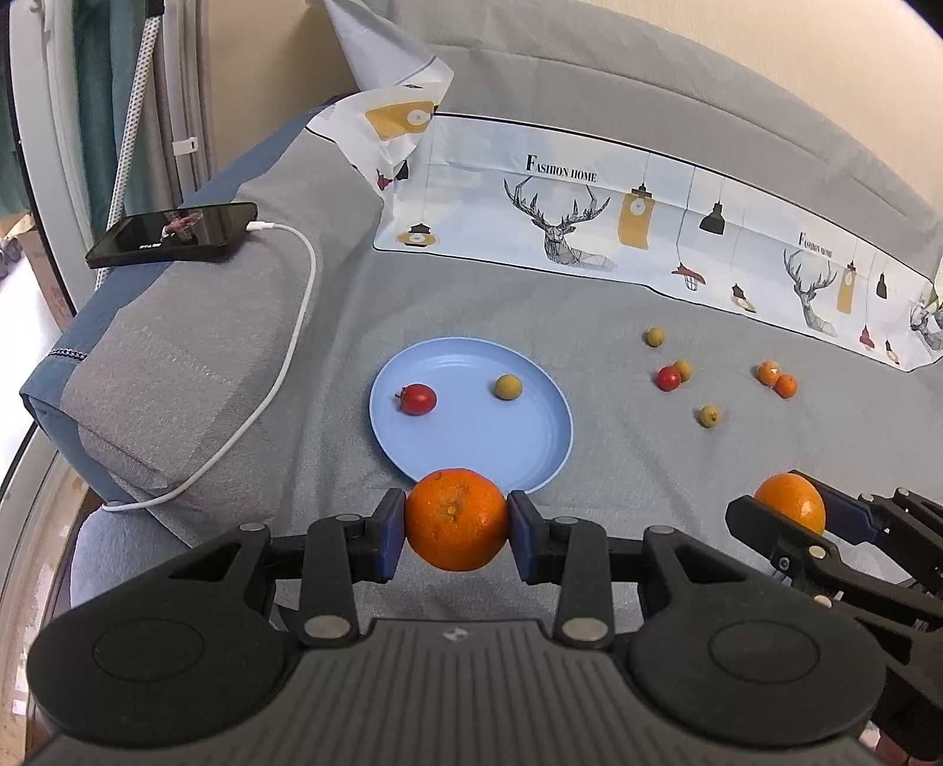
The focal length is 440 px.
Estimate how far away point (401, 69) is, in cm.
54.1
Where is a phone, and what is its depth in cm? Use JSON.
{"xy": [174, 234], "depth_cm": 28.9}
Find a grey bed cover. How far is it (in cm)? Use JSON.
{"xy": [619, 471], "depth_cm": 42.4}
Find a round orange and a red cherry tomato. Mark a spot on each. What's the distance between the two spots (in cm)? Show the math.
Round orange: pixel (457, 518), depth: about 12.8 cm
Red cherry tomato: pixel (417, 399), depth: about 41.3 cm
Difference across the image: about 5.1 cm
Depth difference = 41.3 - 12.8 = 28.5 cm
Straight-line distance = sqrt(difference across the image^2 + depth difference^2) = sqrt(5.1^2 + 28.5^2) = 29.0 cm
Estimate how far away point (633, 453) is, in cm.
44.2
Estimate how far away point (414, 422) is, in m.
0.417
